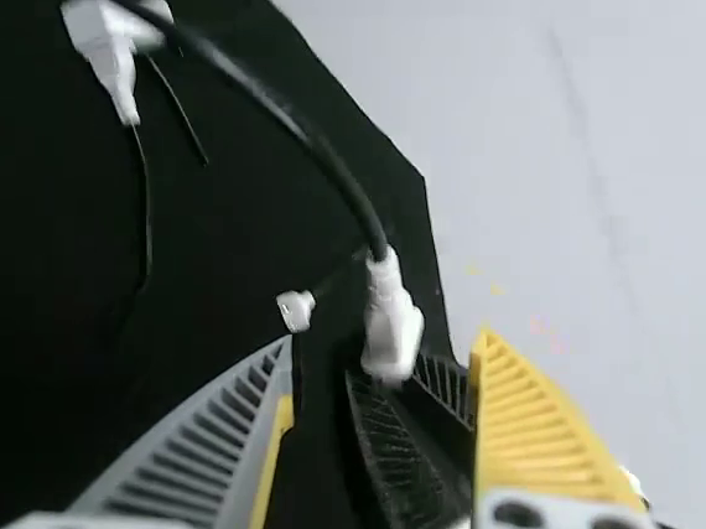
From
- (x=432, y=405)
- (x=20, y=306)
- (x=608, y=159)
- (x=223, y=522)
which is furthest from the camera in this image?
(x=608, y=159)

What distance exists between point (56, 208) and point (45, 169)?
18 millimetres

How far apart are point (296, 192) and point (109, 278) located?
21.4 centimetres

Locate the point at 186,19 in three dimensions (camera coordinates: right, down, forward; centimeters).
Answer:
(-11.3, -16.6, 37.6)

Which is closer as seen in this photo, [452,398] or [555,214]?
[452,398]

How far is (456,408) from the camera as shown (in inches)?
6.37

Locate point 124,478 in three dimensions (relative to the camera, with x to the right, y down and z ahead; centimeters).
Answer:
(-3.3, 3.1, 8.2)

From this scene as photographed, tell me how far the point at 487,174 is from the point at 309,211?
13.65 inches

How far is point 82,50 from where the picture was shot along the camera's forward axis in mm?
264

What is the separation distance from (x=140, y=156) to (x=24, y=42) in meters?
0.074

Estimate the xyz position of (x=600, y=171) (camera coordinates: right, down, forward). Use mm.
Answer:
(294, -111, 679)

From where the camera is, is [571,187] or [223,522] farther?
[571,187]

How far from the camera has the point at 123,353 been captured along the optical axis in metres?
0.255

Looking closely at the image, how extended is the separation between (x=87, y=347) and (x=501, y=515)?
20.6 centimetres

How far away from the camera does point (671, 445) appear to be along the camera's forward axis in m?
0.618

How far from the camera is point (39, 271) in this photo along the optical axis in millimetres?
227

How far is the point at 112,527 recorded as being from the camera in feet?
0.231

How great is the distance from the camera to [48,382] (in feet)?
0.719

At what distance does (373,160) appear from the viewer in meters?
0.648

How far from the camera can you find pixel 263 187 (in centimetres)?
40.6

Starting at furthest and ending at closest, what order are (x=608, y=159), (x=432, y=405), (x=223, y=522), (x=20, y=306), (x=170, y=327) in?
(x=608, y=159) → (x=170, y=327) → (x=20, y=306) → (x=432, y=405) → (x=223, y=522)

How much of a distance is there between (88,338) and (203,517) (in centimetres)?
18.7

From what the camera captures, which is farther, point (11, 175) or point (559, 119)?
point (559, 119)
